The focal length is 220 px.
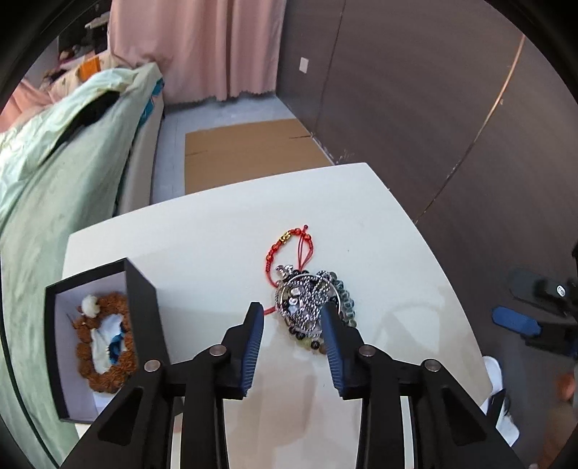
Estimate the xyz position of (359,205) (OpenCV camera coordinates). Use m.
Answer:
(0.081, -0.054, 0.250)

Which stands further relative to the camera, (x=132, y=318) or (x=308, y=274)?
(x=308, y=274)

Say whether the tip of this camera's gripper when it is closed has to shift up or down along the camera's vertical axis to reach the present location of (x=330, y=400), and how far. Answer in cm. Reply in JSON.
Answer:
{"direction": "down", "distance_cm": 8.4}

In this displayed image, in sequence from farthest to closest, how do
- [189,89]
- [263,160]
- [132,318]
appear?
1. [189,89]
2. [263,160]
3. [132,318]

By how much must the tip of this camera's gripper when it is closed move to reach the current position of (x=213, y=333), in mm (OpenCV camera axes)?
(-63, 32, 34)

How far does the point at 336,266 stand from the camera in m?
0.208

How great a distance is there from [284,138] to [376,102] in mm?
562

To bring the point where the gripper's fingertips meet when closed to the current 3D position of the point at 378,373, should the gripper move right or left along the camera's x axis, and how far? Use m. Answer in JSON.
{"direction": "right", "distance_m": 0.030}

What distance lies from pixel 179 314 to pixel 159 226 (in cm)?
10.1

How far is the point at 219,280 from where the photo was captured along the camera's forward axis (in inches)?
7.42

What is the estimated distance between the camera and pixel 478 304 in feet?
1.419

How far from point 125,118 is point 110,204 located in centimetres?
32.2

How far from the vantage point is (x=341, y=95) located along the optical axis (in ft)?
2.471

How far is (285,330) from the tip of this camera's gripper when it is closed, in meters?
0.053

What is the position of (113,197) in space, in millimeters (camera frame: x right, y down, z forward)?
(-379, -114, 355)

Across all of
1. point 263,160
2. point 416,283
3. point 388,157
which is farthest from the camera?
point 263,160

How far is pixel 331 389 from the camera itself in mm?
151

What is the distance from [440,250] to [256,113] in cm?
125.8

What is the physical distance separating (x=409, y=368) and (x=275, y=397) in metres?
0.117

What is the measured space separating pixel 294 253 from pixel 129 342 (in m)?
0.165

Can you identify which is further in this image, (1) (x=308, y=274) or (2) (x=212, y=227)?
(2) (x=212, y=227)

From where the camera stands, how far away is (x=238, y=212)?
8.96 inches

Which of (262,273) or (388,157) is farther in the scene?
(388,157)

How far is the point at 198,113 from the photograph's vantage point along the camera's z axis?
45.83 inches

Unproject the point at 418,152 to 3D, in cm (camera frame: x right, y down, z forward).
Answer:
(37.4, -28.8, 53.0)

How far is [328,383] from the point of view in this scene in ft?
0.502

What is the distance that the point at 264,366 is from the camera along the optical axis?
0.513 feet
